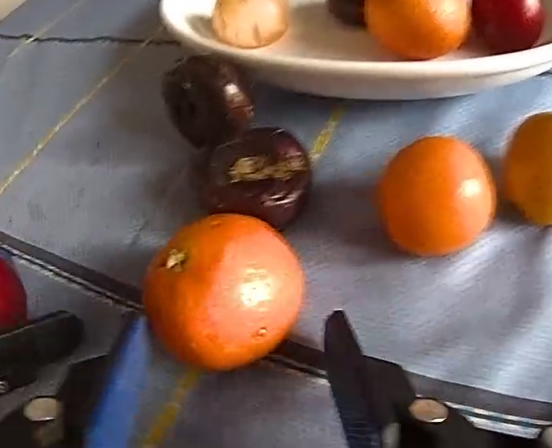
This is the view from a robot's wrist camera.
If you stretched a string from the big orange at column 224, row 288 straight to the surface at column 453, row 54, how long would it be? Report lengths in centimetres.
Looks like 16.0 centimetres.
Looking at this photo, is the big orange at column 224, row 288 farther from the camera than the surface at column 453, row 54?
No
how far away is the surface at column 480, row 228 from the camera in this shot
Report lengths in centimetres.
Its depth is about 13.0 centimetres.
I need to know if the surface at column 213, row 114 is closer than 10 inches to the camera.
Yes
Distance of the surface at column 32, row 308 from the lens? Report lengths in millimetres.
Maybe 163 millimetres.
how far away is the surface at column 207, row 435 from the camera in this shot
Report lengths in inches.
4.8 inches.
